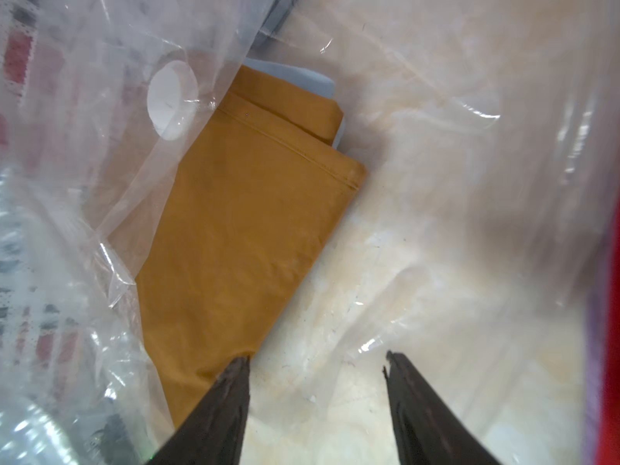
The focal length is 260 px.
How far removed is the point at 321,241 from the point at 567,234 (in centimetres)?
13.5

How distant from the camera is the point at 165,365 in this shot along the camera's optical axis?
21.0 centimetres

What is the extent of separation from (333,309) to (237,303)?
0.074 m

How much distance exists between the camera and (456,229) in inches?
6.39

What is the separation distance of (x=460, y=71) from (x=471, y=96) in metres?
0.020

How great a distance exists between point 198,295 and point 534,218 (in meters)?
0.228

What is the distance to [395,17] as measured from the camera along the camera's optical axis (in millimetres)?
205

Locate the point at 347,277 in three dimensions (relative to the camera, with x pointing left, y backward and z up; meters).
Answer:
(-0.030, -0.204, -0.033)

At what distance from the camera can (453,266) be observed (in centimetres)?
16.1

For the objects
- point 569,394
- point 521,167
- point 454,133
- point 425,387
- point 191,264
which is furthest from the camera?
point 191,264

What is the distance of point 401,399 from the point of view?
0.269 feet

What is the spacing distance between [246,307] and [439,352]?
13.2 centimetres

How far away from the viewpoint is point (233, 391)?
0.261 feet

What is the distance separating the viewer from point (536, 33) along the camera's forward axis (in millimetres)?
148

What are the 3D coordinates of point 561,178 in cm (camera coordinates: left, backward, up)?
(-13.3, -13.5, 2.6)

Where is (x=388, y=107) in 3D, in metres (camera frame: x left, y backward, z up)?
(-0.061, -0.199, 0.090)

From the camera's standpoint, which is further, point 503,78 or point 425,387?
point 503,78

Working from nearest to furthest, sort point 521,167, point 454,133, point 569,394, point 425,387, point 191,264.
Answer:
point 425,387
point 569,394
point 521,167
point 454,133
point 191,264

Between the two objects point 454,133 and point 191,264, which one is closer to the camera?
point 454,133

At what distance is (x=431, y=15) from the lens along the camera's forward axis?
18.7cm

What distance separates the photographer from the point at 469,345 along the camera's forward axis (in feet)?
0.499

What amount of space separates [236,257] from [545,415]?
198 millimetres

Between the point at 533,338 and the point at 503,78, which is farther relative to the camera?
the point at 503,78
